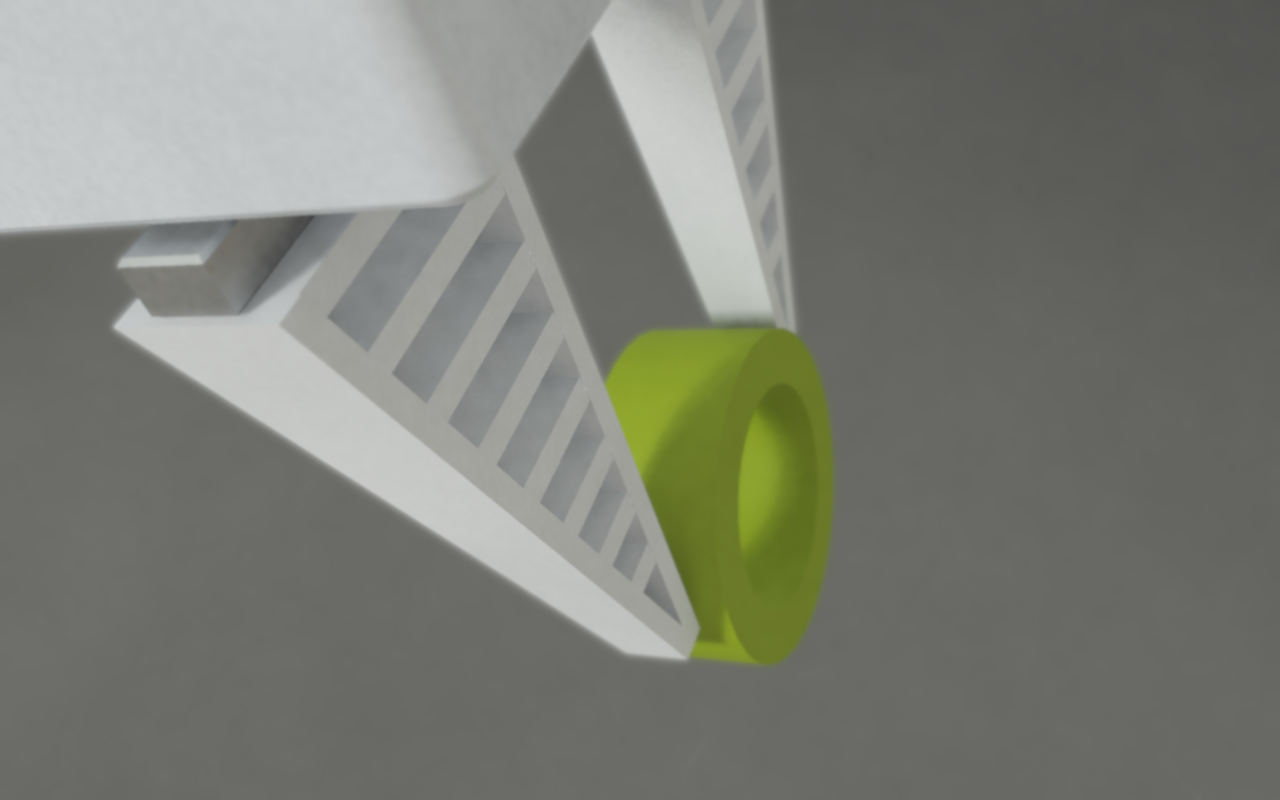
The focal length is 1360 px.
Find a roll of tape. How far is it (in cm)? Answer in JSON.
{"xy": [696, 470], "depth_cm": 17.4}
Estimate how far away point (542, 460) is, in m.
0.139
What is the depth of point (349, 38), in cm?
8.4
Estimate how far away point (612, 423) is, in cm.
15.4
